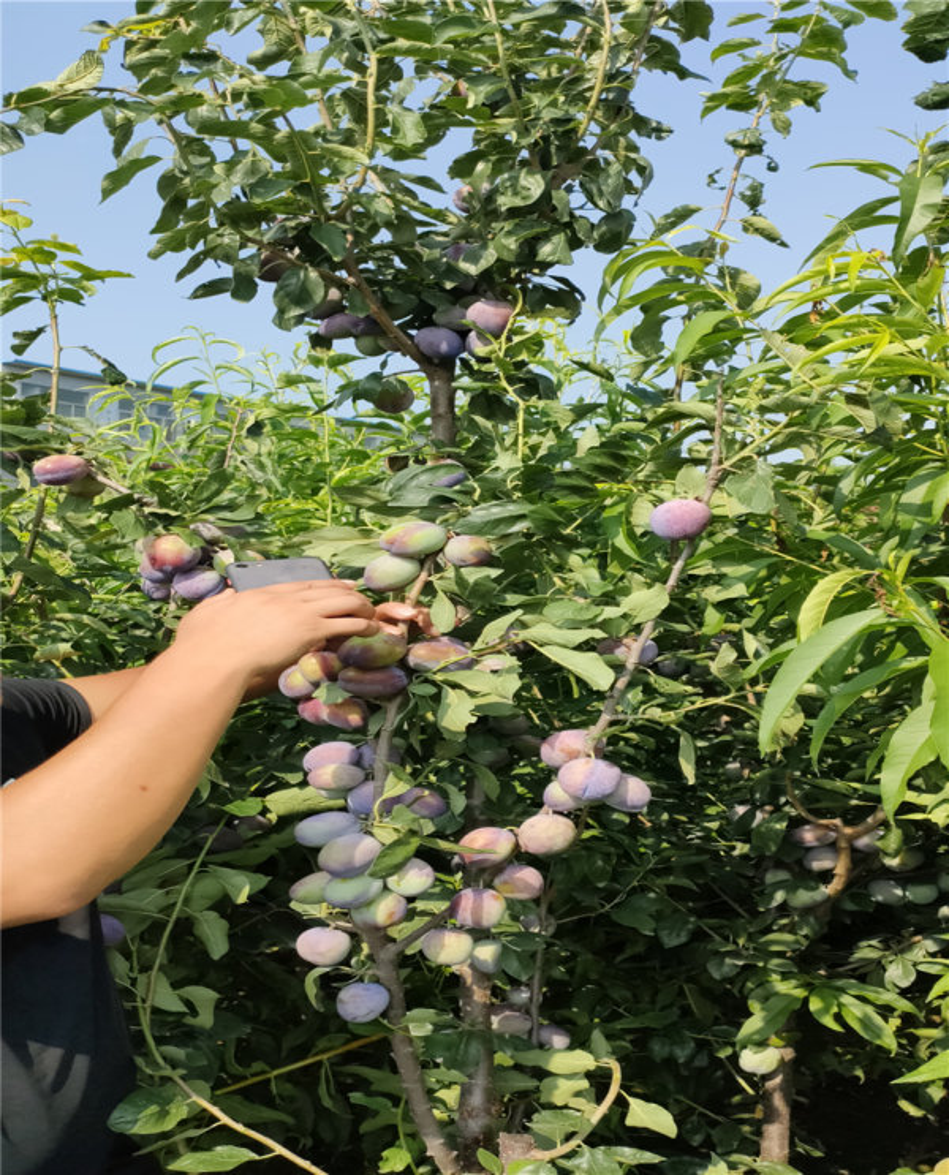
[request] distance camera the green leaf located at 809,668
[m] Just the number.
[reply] 1.353
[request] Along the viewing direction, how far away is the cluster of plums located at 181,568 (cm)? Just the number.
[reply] 177.4
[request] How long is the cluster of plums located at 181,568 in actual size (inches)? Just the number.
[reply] 3.3
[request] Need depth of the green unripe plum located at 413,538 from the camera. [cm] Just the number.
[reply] 159.7
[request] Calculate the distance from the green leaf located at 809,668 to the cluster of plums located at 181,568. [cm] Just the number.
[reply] 67.4
